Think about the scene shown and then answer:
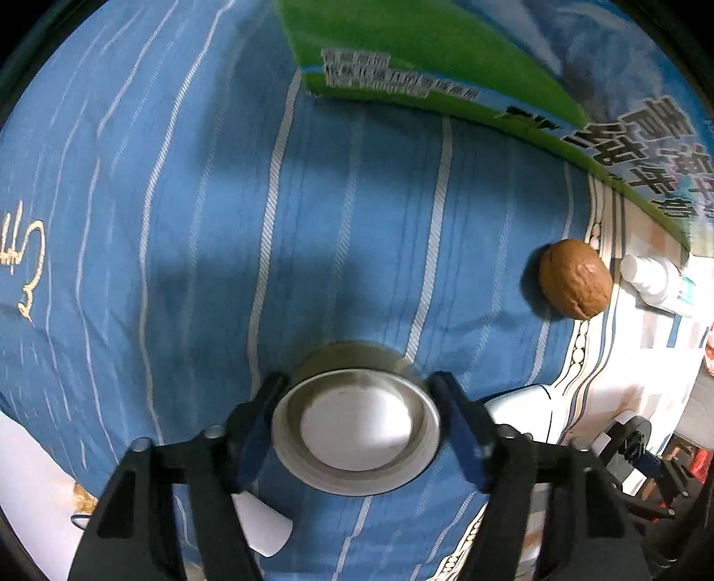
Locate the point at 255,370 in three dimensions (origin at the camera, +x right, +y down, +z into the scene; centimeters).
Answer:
(-4.3, 2.8, 10.8)

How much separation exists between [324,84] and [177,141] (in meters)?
0.07

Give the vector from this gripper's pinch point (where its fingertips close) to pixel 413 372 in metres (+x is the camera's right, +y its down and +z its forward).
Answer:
(0.022, -0.008, -0.029)

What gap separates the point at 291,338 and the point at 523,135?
0.445ft

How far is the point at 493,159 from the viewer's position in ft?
0.32

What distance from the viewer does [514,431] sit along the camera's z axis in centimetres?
7.5

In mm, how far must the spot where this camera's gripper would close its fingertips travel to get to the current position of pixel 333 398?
40

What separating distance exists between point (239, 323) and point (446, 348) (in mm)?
86

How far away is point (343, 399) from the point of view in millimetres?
91

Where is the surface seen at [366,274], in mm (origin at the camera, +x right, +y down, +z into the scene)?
(3, -11, 104)

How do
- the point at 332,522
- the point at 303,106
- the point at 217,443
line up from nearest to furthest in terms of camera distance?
1. the point at 217,443
2. the point at 303,106
3. the point at 332,522

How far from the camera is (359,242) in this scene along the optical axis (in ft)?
0.33

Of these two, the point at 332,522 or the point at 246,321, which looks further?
the point at 332,522

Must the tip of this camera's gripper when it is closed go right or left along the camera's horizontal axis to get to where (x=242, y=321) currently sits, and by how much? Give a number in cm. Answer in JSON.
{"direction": "left", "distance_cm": 4.7}

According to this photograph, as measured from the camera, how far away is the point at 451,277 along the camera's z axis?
10.6 centimetres

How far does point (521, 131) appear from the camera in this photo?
0.09m

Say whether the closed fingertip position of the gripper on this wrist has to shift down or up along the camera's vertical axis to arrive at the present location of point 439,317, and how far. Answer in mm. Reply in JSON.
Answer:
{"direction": "up", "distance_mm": 29}

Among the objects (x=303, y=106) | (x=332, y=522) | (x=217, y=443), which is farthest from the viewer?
(x=332, y=522)

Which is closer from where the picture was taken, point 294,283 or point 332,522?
point 294,283

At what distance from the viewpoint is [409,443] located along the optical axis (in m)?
0.10

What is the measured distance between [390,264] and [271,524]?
0.16 metres

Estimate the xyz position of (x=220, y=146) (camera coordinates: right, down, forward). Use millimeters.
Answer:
(-57, -65, 90)

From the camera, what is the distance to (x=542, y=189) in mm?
101

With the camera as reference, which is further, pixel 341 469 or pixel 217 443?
pixel 341 469

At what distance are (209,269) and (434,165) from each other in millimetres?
100

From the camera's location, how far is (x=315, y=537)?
0.13 m
